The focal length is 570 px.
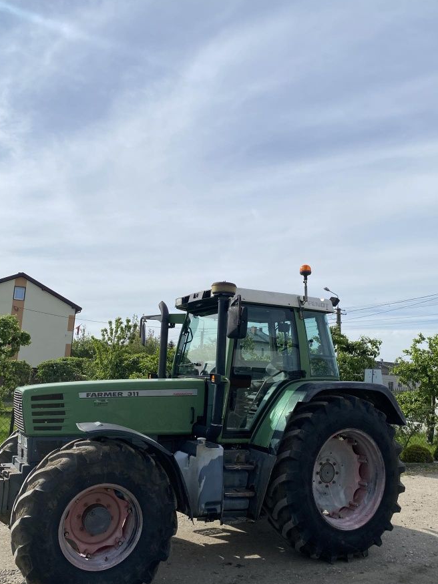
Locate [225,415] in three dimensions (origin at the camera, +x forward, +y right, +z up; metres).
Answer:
(5.58, 0.06, -1.21)

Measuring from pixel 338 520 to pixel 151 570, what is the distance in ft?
6.95

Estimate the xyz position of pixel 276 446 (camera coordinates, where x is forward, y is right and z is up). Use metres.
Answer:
(5.29, 0.54, -1.44)

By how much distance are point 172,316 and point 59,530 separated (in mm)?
2849

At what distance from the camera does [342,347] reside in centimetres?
1470

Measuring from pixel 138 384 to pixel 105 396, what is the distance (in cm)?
35

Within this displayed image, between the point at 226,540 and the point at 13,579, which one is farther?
the point at 226,540

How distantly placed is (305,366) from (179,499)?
1952 millimetres

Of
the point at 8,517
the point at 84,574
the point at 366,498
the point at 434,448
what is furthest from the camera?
the point at 434,448

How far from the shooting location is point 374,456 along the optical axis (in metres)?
5.93

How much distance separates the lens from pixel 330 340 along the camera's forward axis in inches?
257

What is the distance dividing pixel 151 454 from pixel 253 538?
6.80 ft

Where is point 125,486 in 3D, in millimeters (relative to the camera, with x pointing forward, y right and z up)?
(4432, -733, -1525)

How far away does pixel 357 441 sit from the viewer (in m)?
5.96

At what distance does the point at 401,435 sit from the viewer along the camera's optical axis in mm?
14086

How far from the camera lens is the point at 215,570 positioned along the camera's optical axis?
5.20 m

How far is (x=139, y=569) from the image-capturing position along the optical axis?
4.36 m

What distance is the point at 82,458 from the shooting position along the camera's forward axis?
4.32 meters

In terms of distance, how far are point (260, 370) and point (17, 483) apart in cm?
254

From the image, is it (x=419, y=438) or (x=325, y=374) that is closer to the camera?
(x=325, y=374)

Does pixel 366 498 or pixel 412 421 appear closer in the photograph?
pixel 366 498

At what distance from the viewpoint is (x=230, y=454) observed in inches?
218

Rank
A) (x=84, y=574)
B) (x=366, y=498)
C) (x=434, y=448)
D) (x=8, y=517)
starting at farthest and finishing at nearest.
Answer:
1. (x=434, y=448)
2. (x=366, y=498)
3. (x=8, y=517)
4. (x=84, y=574)
